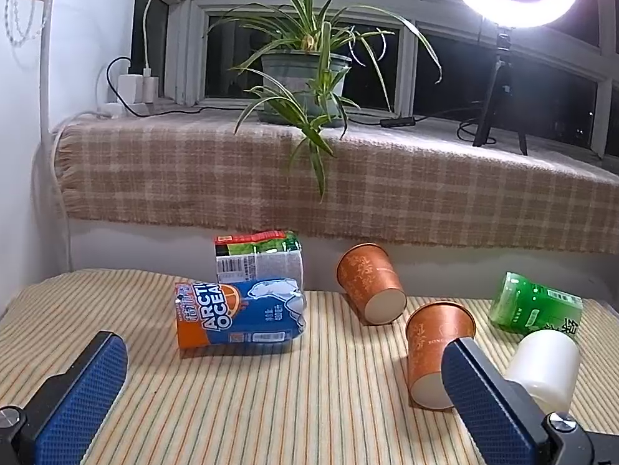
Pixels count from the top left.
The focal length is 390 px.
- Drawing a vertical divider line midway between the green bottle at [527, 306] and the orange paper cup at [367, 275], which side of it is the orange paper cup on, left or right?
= left
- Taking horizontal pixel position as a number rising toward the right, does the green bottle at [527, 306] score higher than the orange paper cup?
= yes
